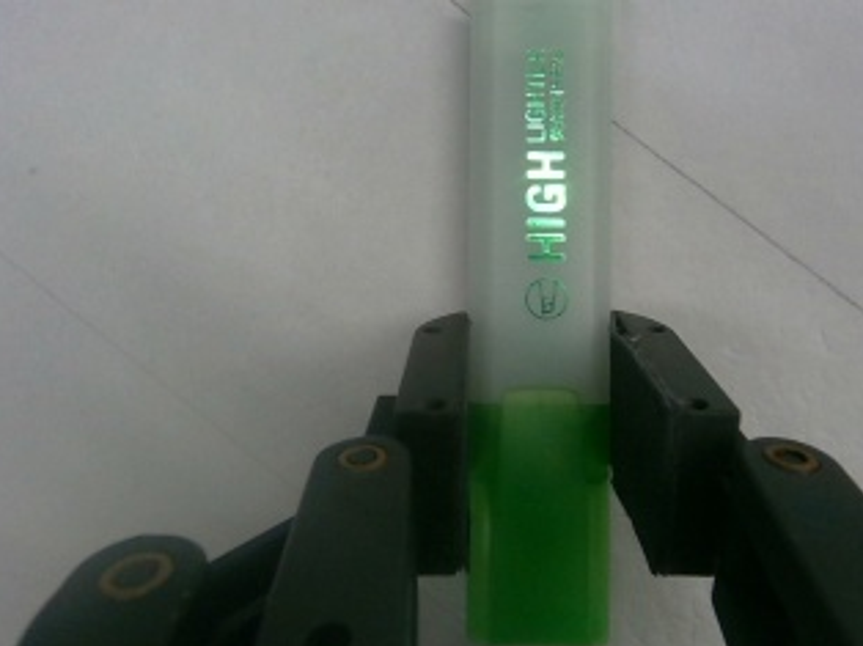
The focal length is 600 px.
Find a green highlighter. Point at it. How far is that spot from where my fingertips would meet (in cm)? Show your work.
Where the fingertips would meet: at (532, 364), depth ~ 11.2 cm
Green highlighter: at (540, 39), depth ~ 9.0 cm
Forward = object depth - fingertip depth = 9.0 - 11.2 = -2.2 cm
Right of the fingertips ~ -0.1 cm
Down from the fingertips ~ -5.0 cm
Distance = sqrt(forward**2 + right**2 + down**2) = sqrt((-2.2)**2 + (-0.1)**2 + (-5.0)**2) = 5.5 cm
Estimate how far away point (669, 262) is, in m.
0.11
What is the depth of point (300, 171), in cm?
11.4
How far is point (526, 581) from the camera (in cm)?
8.2
